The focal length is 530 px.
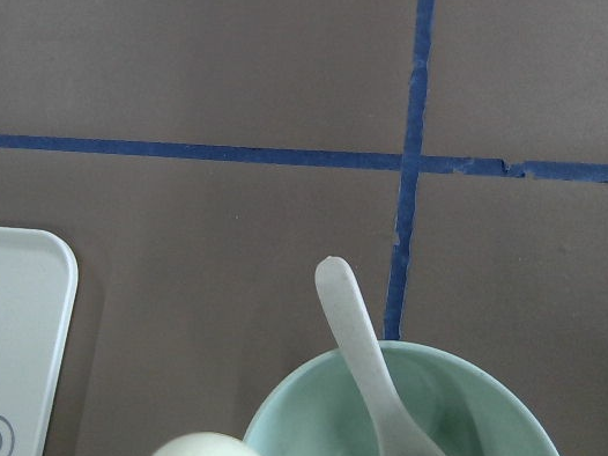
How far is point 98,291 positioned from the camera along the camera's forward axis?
0.335 metres

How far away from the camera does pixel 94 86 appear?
374 millimetres

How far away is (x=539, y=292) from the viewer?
0.903 ft

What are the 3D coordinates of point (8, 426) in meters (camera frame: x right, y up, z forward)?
(-0.183, -0.123, 0.323)

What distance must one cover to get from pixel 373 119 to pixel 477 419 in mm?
171

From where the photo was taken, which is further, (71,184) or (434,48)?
(71,184)

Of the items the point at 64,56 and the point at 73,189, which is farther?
the point at 64,56

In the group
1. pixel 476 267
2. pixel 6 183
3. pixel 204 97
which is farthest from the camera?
pixel 6 183

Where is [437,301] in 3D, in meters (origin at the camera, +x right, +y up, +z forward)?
(0.070, -0.039, 0.285)

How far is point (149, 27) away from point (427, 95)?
0.202 meters

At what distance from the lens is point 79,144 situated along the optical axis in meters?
0.365

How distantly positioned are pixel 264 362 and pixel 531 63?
0.733 feet

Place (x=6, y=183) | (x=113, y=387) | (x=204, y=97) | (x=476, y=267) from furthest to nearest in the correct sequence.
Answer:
(x=6, y=183)
(x=204, y=97)
(x=113, y=387)
(x=476, y=267)

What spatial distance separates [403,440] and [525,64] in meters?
0.211

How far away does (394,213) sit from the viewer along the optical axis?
0.988ft

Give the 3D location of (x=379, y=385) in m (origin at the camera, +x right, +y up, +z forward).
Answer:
(0.032, -0.068, 0.231)

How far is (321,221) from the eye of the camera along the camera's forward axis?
0.310 metres

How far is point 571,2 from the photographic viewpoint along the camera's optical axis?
30.5 centimetres

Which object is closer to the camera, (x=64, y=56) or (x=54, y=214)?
(x=54, y=214)

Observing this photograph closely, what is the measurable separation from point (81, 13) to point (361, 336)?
0.326 m

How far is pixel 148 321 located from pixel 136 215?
0.068 meters

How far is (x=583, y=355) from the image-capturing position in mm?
264

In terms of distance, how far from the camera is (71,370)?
327 millimetres
